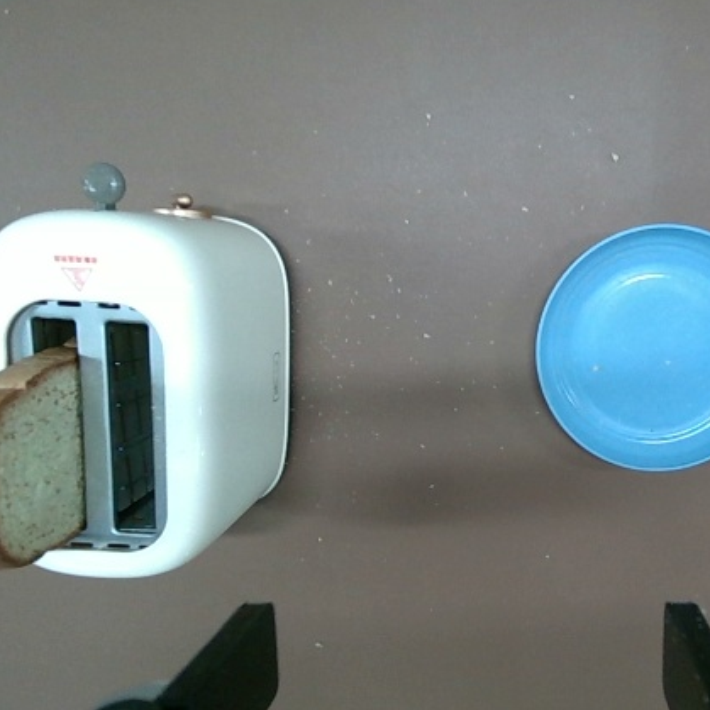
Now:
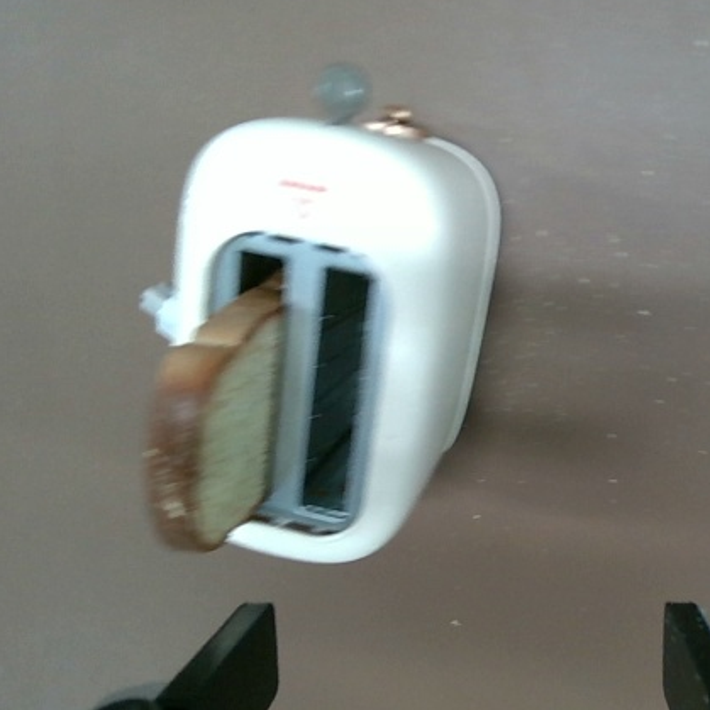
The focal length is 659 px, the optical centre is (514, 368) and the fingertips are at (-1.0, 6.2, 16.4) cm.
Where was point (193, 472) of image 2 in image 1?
out of view
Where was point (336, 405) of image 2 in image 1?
[145, 440]
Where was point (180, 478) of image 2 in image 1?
out of view
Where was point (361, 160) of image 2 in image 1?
[123, 234]
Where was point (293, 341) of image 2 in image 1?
[90, 386]
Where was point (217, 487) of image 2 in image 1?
[18, 507]
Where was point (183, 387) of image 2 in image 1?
out of view
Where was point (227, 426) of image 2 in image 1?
[23, 455]
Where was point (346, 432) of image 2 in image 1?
[151, 460]
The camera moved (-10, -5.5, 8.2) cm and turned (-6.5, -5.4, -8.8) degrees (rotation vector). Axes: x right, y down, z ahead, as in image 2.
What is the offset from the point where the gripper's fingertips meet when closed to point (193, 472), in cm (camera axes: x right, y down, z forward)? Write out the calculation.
In image 1: out of view, so can't triangulate
Estimated depth ≈ 25.6 cm
Right of the camera = (x - centre x) * depth / focal length = (193 - 514) * 25.6 / 659 = -12.5 cm
Down from the camera = (y - centre y) * depth / focal length = (472 - 368) * 25.6 / 659 = 4.0 cm
Offset = (right, down, depth) - fingertips = (-12.5, 4.0, 25.6) - (-1.0, 6.2, 16.4) = (-11.5, -2.2, 9.2) cm
Would the fingertips close on that exact spot? no
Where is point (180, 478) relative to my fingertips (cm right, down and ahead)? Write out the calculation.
In image 1: out of view, so can't triangulate
Estimated depth ≈ 25.2 cm
Right of the camera ≈ -12.9 cm
Down from the camera ≈ 4.3 cm
Offset = (right, down, depth) - fingertips = (-12.9, 4.3, 25.2) - (-1.0, 6.2, 16.4) = (-11.9, -1.9, 8.8) cm
Would the fingertips close on that exact spot? no
